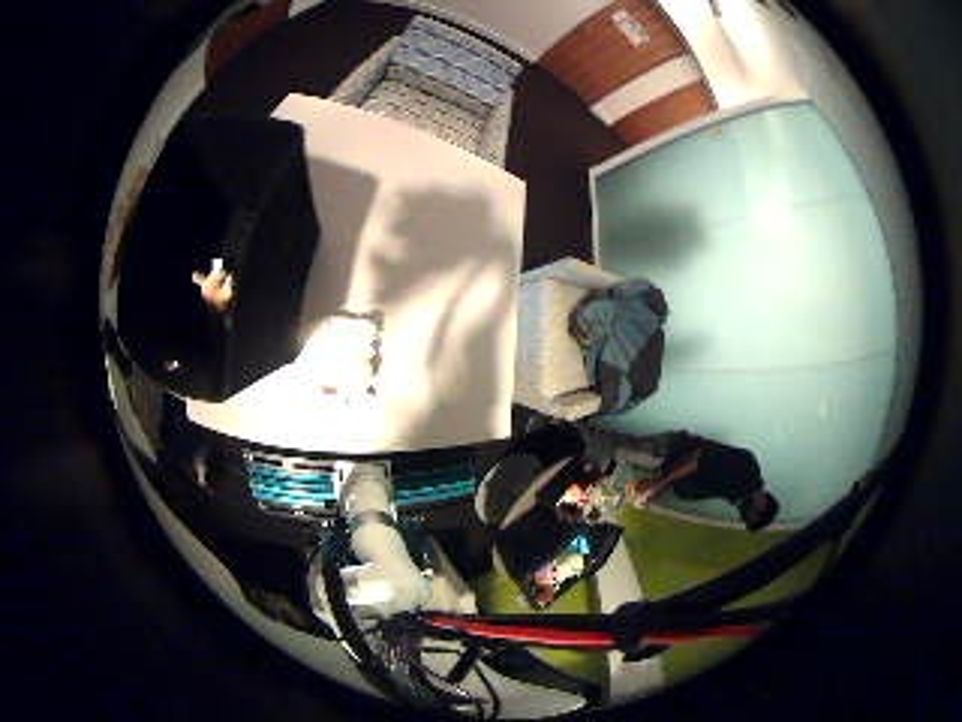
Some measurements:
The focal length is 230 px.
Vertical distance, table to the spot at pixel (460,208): 0.000 m
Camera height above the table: 0.501 m
